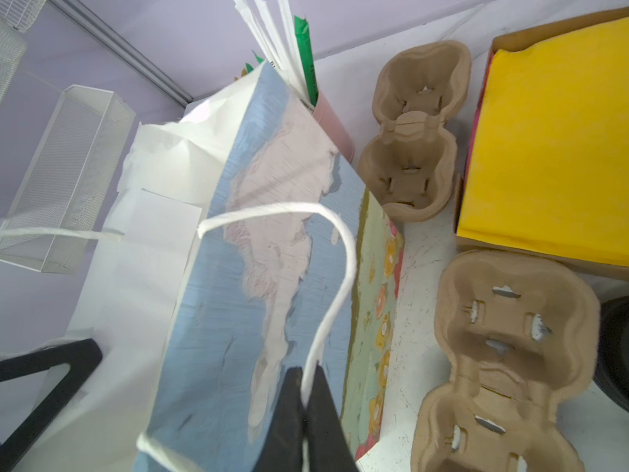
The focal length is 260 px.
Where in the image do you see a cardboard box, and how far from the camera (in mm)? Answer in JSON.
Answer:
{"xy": [582, 143], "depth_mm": 229}

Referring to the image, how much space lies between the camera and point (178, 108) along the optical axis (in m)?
0.726

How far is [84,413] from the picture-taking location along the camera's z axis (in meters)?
0.153

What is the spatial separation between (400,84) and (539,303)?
28.1cm

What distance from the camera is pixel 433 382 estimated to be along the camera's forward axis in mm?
281

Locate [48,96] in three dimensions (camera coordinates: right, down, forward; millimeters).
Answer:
(-533, -261, 498)

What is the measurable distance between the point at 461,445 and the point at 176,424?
0.268 metres

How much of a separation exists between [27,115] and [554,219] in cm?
81.0

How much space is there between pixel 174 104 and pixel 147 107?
7.9 cm

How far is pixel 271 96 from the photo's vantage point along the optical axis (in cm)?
12.5

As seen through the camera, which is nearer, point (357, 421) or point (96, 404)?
point (96, 404)

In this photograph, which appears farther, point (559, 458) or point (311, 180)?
point (559, 458)

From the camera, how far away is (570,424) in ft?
0.756

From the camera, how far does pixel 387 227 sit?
0.269 meters

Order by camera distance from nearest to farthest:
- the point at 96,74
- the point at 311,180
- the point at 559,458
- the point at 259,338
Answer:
the point at 259,338
the point at 311,180
the point at 559,458
the point at 96,74

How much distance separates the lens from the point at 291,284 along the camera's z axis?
145 mm

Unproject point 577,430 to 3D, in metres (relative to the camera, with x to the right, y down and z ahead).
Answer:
(0.211, 0.146, 0.228)

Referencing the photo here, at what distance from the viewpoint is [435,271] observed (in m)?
0.307
